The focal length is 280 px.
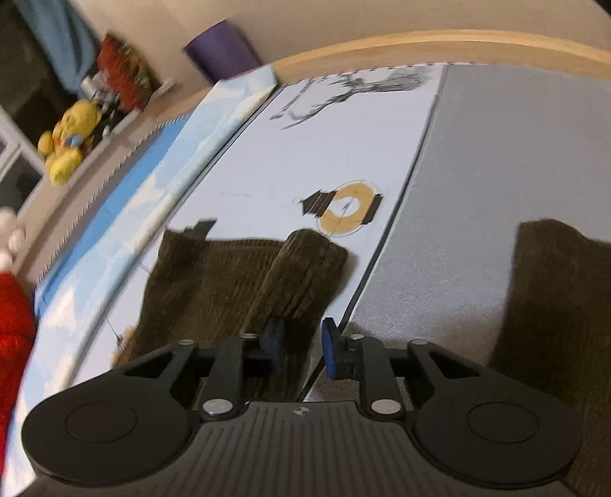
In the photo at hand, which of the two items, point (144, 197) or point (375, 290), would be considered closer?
point (375, 290)

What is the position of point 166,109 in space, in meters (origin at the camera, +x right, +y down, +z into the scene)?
(-0.555, -0.594, 0.958)

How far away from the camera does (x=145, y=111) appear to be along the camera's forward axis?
930 millimetres

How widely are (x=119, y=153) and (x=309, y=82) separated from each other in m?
0.86

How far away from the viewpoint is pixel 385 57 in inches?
14.06

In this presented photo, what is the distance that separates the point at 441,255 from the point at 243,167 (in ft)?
0.95

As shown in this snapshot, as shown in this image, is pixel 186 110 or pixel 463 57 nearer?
pixel 463 57

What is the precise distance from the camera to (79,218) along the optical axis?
2.694 ft

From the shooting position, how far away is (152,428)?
1.79 inches

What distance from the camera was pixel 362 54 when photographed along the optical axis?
14.76 inches

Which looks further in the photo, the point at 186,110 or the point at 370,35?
the point at 186,110

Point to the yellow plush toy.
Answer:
(67,142)

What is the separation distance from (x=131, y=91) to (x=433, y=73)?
109.2 centimetres

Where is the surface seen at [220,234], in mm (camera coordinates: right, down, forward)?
(-91, -24, 303)

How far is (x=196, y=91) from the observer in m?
1.00

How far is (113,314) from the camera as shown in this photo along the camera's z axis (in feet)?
1.07

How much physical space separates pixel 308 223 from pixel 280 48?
0.94 meters

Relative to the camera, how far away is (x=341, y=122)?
12.87 inches
